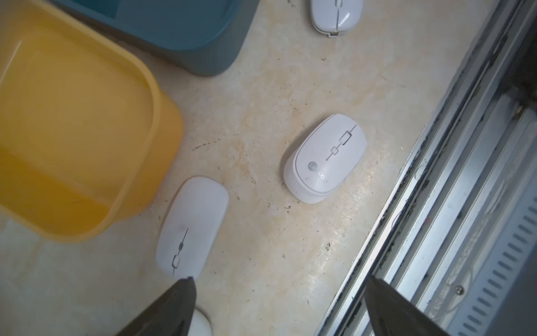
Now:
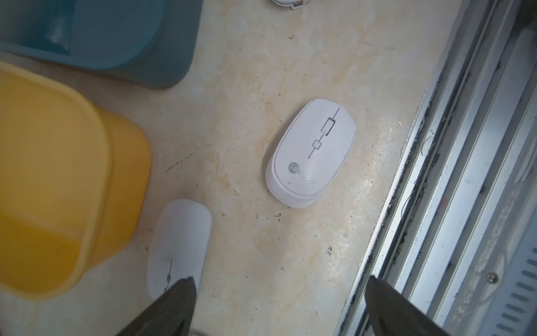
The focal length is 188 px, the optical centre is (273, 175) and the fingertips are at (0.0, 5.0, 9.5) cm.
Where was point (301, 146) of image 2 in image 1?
[321, 149]
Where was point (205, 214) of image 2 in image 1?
[223, 194]
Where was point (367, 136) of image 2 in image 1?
[374, 153]
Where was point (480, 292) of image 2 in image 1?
[449, 301]
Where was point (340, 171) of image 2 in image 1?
[348, 178]
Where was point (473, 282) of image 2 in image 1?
[444, 292]
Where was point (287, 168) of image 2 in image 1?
[306, 165]
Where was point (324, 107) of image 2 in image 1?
[344, 121]
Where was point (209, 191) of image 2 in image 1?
[229, 174]
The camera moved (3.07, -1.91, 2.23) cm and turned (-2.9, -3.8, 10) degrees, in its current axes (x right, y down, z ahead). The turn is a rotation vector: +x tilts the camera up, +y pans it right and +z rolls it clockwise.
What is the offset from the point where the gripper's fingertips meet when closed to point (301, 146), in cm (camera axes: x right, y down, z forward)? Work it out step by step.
Match in image 1: (321, 149)
Lens distortion: small
With the camera's turn undone = (321, 149) rotated by (2.9, 3.8, -10) degrees = (329, 129)
Disparity in x = 329 - 301 = 28 px
Pixels from centre = 329 - 273 = 56 px
Depth = (focal length · move right - pixels from centre · move ahead) / disparity = (188 · 3.07 - 56 · 2.23) / 28 = (577.16 - 124.88) / 28 = 452.28 / 28 = 16.2 cm
Right of the camera = (x - centre x) · depth / focal length = (301 - 273) · 16.2 / 188 = 2.4 cm
Down from the camera = (y - centre y) · depth / focal length = (146 - 175) · 16.2 / 188 = -2.5 cm
From the fingertips = (right, down, depth) - fingertips = (2.4, -2.5, 16.2) - (0.0, 5.0, 9.5) = (2.4, -7.5, 6.7) cm
Between the fingers? no
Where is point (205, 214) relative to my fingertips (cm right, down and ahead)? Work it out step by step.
Match in image 1: (223, 194)
Lens distortion: small
With the camera's turn undone = (223, 194) rotated by (2.9, 3.8, -10) degrees = (239, 191)
Disparity in x = 239 - 205 = 34 px
Pixels from centre = 239 - 273 = -34 px
Depth = (focal length · move right - pixels from centre · move ahead) / disparity = (188 · 3.07 - (-34) · 2.23) / 34 = (577.16 - (-75.82)) / 34 = 652.98 / 34 = 19.2 cm
Right of the camera ≈ -7.0 cm
Down from the camera ≈ 3.7 cm
From the fingertips = (right, down, depth) - fingertips = (-7.0, 3.7, 19.2) - (0.0, 5.0, 9.5) = (-7.0, -1.3, 9.7) cm
Between the fingers? no
